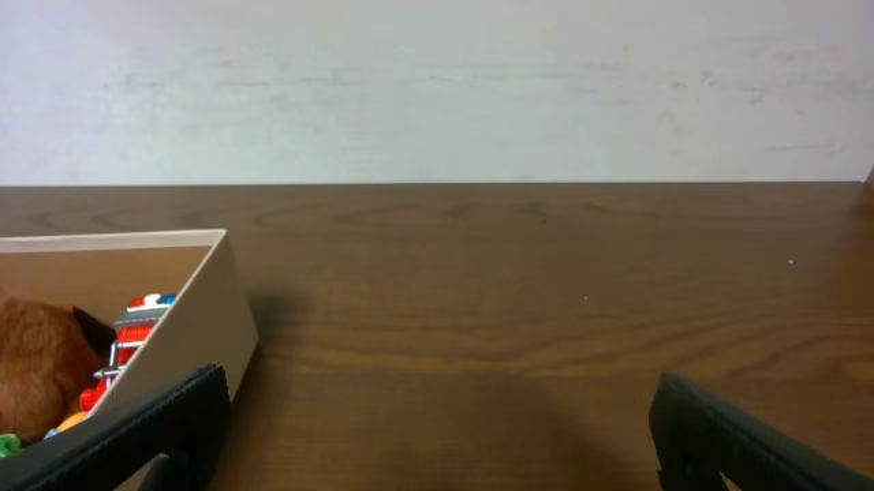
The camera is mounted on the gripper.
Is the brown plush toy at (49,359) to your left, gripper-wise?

Yes.

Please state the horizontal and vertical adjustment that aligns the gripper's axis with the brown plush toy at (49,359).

8.8 in to the left, 3.8 in down.

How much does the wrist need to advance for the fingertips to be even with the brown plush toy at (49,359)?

Approx. 5.1 in.

